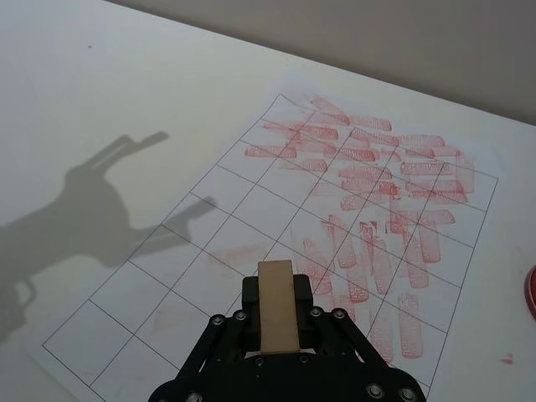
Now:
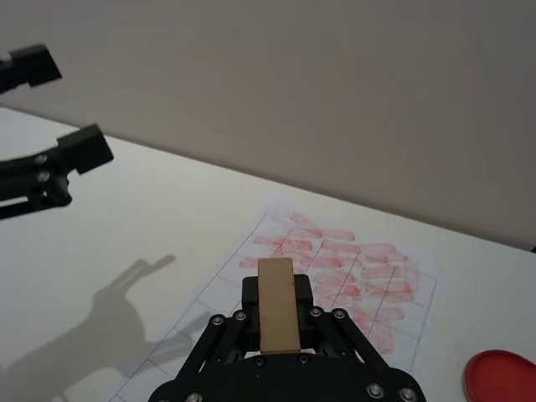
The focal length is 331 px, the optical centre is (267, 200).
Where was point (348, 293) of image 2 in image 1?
[384, 191]
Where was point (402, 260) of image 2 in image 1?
[453, 155]
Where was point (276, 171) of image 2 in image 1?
[294, 46]
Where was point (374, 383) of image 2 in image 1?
on the gripper
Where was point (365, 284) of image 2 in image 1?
[405, 181]
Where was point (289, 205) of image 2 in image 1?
[310, 86]
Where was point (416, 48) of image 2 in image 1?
out of view
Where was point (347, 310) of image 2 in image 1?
[383, 210]
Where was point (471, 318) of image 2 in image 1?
out of view
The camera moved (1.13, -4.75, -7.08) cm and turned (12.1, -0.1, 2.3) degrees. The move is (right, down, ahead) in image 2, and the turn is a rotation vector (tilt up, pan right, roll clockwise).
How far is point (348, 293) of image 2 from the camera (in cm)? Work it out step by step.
Match in image 1: (384, 191)
Lens distortion: small
Without the rotation = (384, 191) rotated by (-12.1, 0.1, -2.3) degrees = (387, 257)
Disparity in x = 387 − 348 = 39 px
Pixels from centre = 387 − 267 = 120 px
Depth = (focal length × move right − pixels from centre × move ahead) / disparity = (331 × 1.13 − 120 × (-7.08)) / 39 = (374.03 − (-849.6)) / 39 = 1223.63 / 39 = 31.4 cm
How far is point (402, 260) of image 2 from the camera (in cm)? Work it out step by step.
Match in image 1: (453, 155)
Lens distortion: small
Without the rotation = (453, 155) rotated by (-12.1, 0.1, -2.3) degrees = (452, 218)
Disparity in x = 452 − 402 = 50 px
Pixels from centre = 452 − 267 = 185 px
Depth = (focal length × move right − pixels from centre × move ahead) / disparity = (331 × 1.13 − 185 × (-7.08)) / 50 = (374.03 − (-1309.8)) / 50 = 1683.83 / 50 = 33.7 cm
